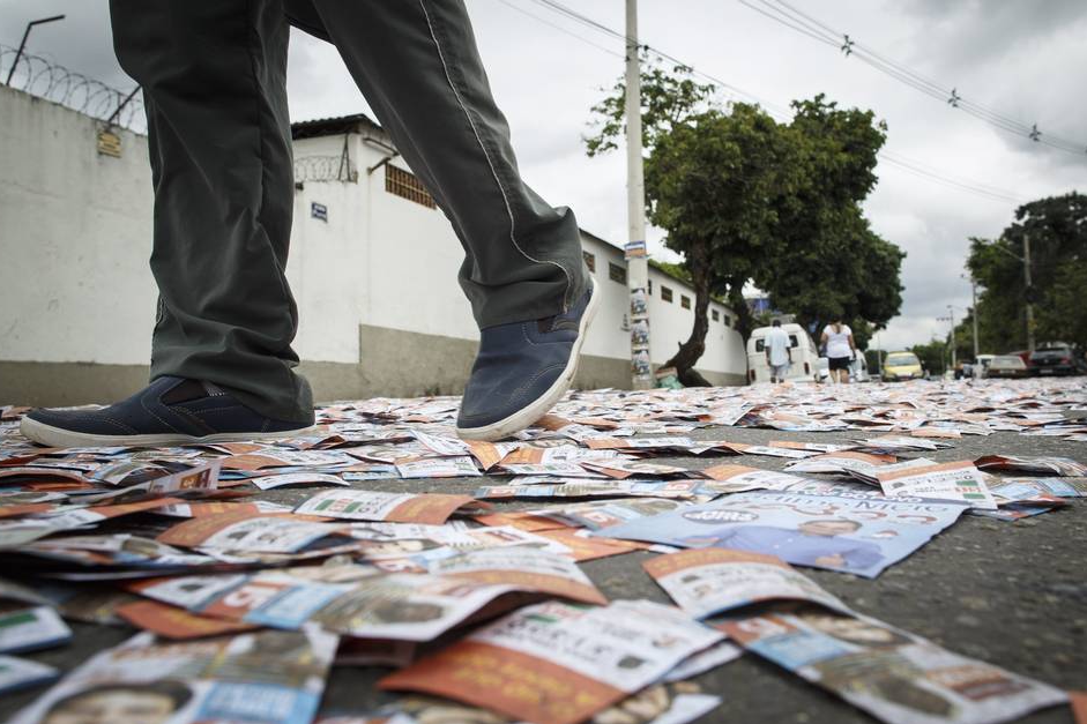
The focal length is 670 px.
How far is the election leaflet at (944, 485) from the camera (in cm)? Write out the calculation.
Edge pixels: (876, 475), (991, 492)
Physical span ≈ 20.2 cm
Span in pixels = √((991 − 876)² + (492 − 475)²) = 116 px
Depth = focal length × physical span ÷ span in pixels = 670 × 20.2 ÷ 116 = 116.7 cm
